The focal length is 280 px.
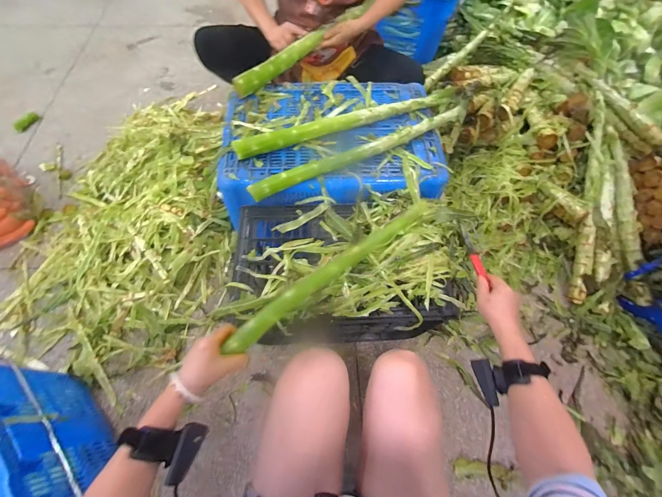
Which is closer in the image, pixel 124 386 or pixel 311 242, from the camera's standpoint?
pixel 311 242

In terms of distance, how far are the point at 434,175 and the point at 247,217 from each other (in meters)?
0.47

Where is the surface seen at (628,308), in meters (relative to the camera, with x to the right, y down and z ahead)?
(1.022, 0.207, 0.963)

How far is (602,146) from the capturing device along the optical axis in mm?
916

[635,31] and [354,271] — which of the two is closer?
[354,271]

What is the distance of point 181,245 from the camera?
35.05 inches

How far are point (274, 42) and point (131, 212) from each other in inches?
29.22

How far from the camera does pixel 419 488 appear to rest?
424 millimetres

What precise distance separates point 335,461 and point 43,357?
0.92 meters

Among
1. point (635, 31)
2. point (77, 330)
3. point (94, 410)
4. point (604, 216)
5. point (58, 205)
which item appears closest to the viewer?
point (94, 410)

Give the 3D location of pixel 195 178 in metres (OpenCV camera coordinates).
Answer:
(-0.458, -0.237, 0.951)

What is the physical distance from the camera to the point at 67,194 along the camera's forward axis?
3.431 feet

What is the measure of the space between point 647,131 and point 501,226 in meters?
0.47

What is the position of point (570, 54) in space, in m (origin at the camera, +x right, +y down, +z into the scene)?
(0.870, -0.704, 1.019)

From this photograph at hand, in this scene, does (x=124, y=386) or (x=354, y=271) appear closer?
(x=354, y=271)

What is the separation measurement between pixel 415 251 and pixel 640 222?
2.888 feet

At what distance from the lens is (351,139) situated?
0.76 metres

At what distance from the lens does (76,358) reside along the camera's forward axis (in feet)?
2.66

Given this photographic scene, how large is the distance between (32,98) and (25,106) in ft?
0.23

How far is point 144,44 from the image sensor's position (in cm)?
146.5

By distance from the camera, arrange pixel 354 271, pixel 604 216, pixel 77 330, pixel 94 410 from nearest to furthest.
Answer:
pixel 354 271, pixel 94 410, pixel 77 330, pixel 604 216

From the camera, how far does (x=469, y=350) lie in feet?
2.87

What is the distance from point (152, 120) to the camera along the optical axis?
1151 millimetres
